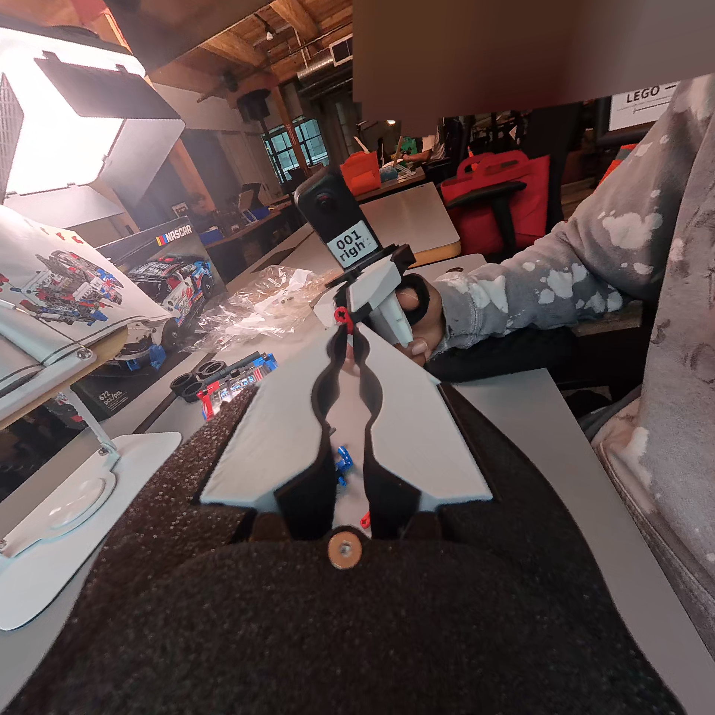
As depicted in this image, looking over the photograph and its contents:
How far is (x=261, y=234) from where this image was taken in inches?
148.14

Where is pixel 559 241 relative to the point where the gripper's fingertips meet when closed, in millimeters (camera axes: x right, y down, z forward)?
(224, -115, 181)

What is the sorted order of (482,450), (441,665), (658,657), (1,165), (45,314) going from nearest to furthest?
(441,665) → (482,450) → (658,657) → (45,314) → (1,165)

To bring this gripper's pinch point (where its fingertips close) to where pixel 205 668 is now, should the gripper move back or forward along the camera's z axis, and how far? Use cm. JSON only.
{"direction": "back", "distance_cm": 11.3}

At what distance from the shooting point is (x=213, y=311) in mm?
681

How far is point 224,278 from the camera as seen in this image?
9.992ft

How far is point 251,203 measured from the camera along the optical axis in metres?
3.519

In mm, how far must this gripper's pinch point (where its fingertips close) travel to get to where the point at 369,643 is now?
123

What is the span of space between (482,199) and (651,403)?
3.123ft

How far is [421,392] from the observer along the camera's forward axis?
93mm

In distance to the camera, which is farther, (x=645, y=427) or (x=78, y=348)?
(x=78, y=348)

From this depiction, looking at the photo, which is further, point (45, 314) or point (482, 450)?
point (45, 314)

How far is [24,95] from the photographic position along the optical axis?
359mm

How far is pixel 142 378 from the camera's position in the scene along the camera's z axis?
60.6 centimetres

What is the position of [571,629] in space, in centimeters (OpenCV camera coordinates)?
(3.1, 3.9, 4.3)

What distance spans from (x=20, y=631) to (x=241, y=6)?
489.2 cm

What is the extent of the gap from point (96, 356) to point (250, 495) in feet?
1.321

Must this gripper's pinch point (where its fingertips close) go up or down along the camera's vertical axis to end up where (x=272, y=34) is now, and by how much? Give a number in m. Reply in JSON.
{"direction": "up", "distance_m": 5.332}

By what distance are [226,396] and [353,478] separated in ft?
0.590

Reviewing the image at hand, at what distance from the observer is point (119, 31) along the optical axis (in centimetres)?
297.7

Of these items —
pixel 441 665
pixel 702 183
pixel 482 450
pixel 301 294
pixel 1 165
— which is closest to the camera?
pixel 441 665

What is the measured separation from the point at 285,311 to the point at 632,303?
104.2 cm

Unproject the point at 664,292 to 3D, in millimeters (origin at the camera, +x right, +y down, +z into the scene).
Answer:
(223, -47, 218)

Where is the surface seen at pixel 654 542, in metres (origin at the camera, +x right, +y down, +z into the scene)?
(0.191, 0.119, 0.193)

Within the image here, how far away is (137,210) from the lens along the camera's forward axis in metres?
0.651

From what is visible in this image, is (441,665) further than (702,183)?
No

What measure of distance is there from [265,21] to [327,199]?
706.6 cm
